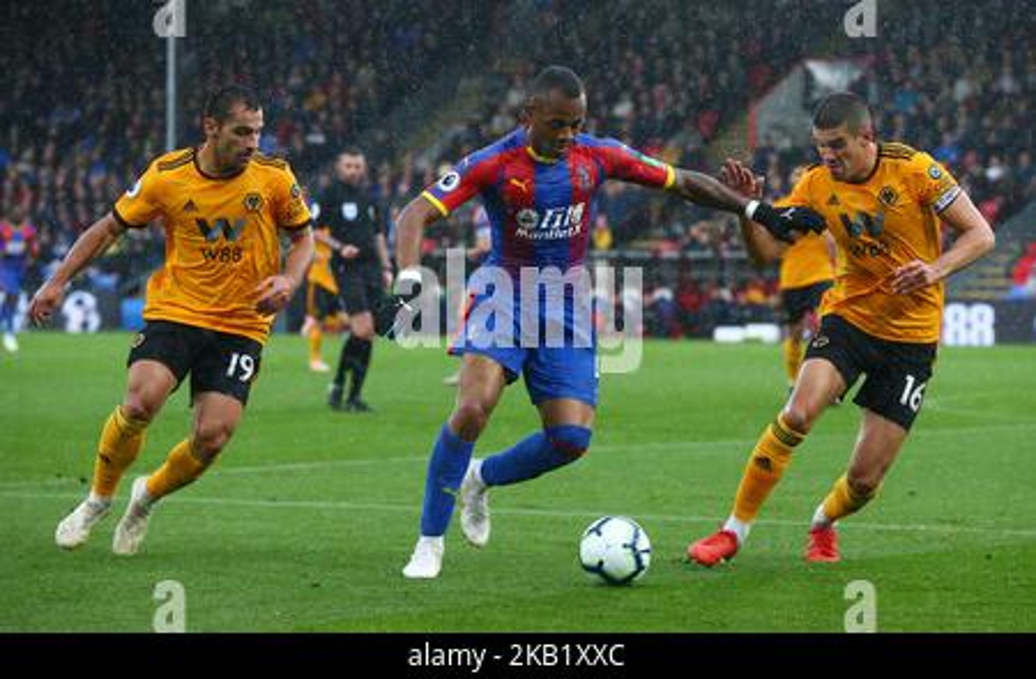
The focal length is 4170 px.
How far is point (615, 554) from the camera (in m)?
17.78
